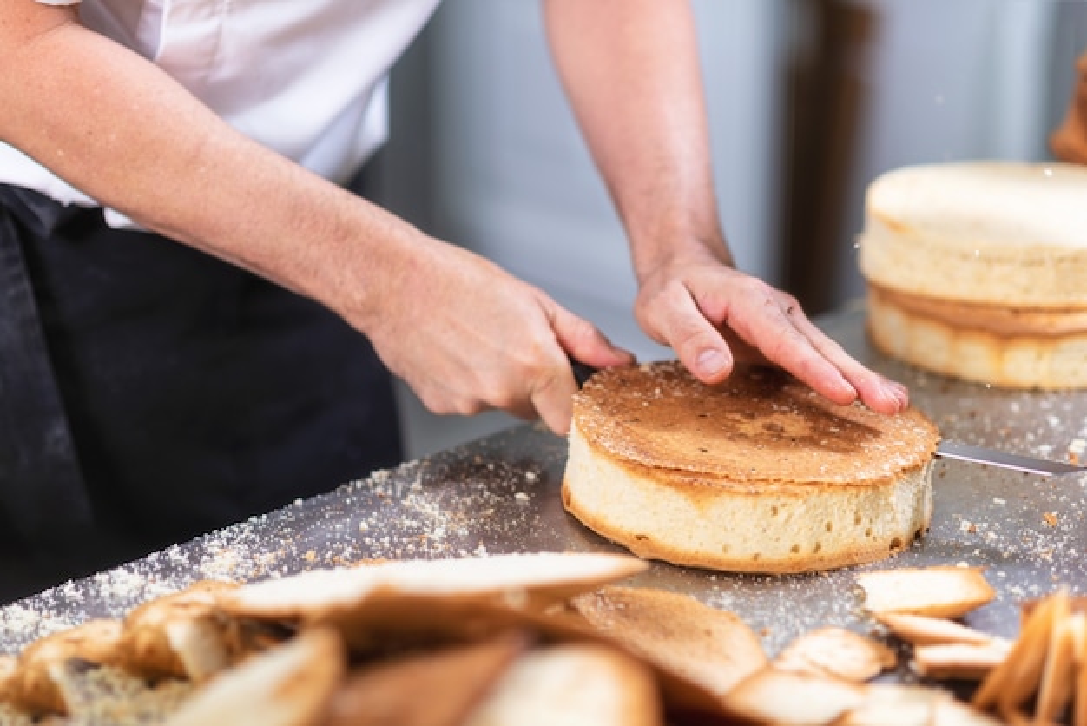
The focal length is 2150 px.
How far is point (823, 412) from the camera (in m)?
1.421
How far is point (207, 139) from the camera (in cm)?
140.9
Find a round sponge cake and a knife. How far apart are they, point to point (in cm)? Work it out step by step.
Round sponge cake: pixel (744, 469), depth ~ 131.2 cm
Knife: pixel (1006, 459), depth ~ 140.6 cm
Difference across the image ~ 18.0 cm
Depth difference = 140.6 - 131.2 = 9.4 cm
Straight-line distance = sqrt(difference across the image**2 + depth difference**2) = sqrt(18.0**2 + 9.4**2) = 20.3 cm
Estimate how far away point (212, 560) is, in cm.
131.9
